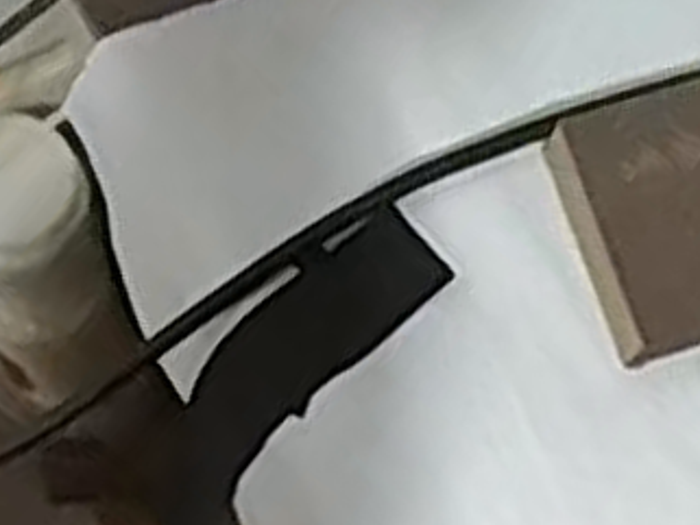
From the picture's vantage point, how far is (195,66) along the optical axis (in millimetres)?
485

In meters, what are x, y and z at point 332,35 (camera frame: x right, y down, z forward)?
(-0.005, -0.070, 0.488)

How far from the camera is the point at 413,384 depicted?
17.60 inches

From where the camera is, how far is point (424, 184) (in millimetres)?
455

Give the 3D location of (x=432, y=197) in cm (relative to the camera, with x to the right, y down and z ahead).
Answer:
(2.4, -1.9, 45.9)

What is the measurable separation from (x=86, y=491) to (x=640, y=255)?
772 millimetres

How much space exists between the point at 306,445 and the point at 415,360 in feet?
0.127

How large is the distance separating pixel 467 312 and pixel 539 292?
0.073ft

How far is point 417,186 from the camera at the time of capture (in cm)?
45.4

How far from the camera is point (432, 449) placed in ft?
1.462

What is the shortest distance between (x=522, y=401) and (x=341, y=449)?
52 mm

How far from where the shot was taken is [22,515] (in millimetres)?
1137

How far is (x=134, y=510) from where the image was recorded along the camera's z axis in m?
1.141

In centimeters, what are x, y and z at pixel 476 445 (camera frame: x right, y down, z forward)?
(3.5, 5.0, 44.6)

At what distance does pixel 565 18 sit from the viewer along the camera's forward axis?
50.3 cm

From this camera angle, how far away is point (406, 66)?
49.5cm

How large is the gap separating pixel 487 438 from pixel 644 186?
0.082 meters
